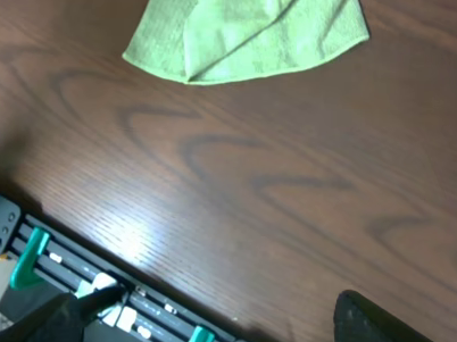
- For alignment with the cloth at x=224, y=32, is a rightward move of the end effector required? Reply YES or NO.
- YES
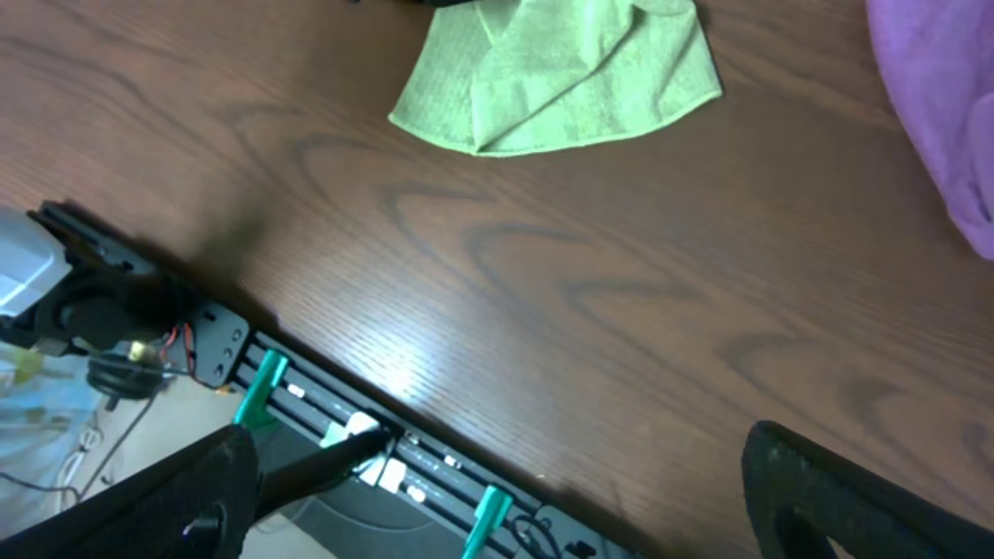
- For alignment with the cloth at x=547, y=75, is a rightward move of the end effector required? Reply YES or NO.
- YES
